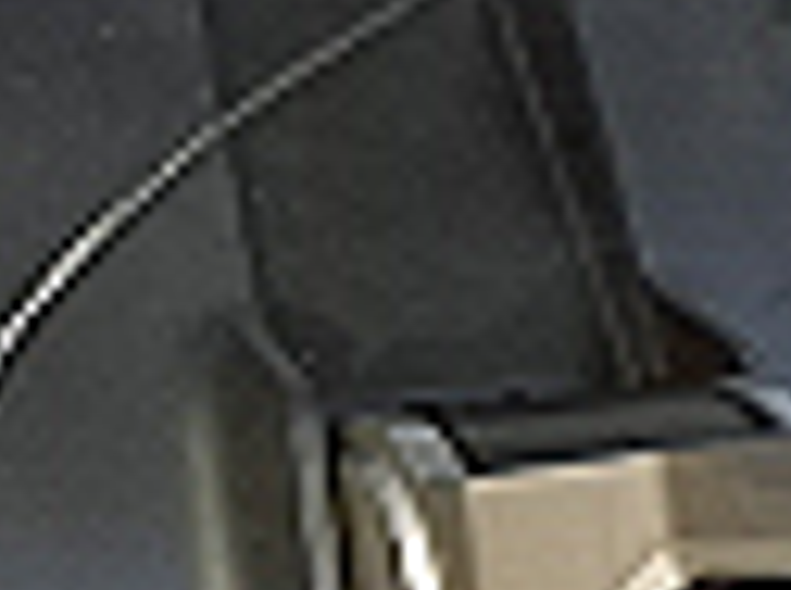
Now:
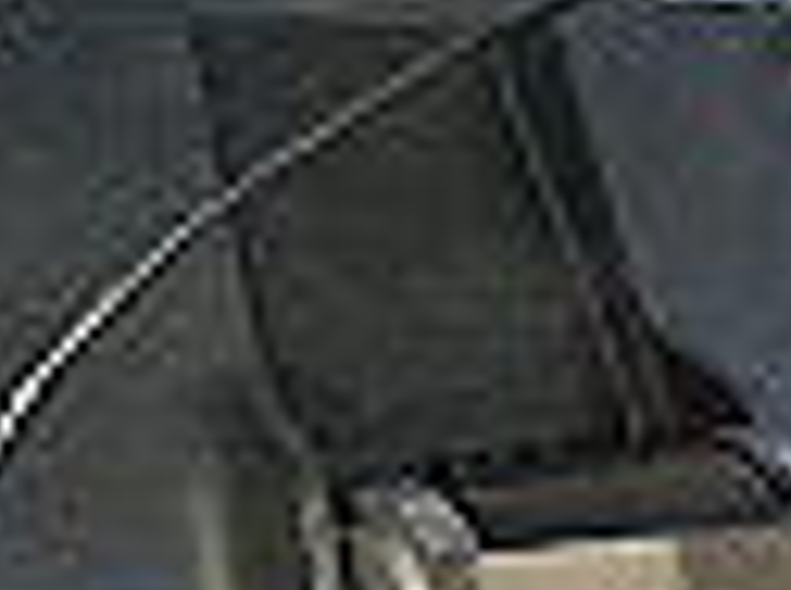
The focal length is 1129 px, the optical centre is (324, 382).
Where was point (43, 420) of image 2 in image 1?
[42, 344]
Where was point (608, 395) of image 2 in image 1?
[604, 345]
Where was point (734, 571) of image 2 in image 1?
[720, 485]
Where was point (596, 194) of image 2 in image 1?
[595, 145]
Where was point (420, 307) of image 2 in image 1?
[417, 252]
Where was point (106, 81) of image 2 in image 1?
[109, 14]
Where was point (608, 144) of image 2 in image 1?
[610, 95]
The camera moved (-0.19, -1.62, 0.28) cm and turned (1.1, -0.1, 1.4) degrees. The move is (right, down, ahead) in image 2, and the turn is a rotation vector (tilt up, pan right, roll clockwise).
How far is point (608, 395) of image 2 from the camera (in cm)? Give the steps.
Same point in image 1: (604, 345)
Lens distortion: small
Corrected for the turn = (604, 345) rotated by (-1.1, 0.1, -1.4) degrees = (605, 360)
Shift in y = 360 - 395 = -35 px
Pixels from centre = 360 - 382 = -22 px
Depth = (focal length * move down - pixels from centre * move ahead) / shift = (1129 * (-1.62) - (-22) * 0.28) / (-35) = (-1828.98 - (-6.16)) / (-35) = -1822.82 / (-35) = 52.1 cm
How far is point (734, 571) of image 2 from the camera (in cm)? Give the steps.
Same point in image 1: (720, 485)
Lens distortion: small
Corrected for the turn = (720, 485) rotated by (-1.1, 0.1, -1.4) degrees = (726, 497)
Shift in y = 497 - 571 = -74 px
Pixels from centre = 497 - 382 = 115 px
Depth = (focal length * move down - pixels from centre * move ahead) / shift = (1129 * (-1.62) - 115 * 0.28) / (-74) = (-1828.98 - 32.2) / (-74) = -1861.18 / (-74) = 25.2 cm
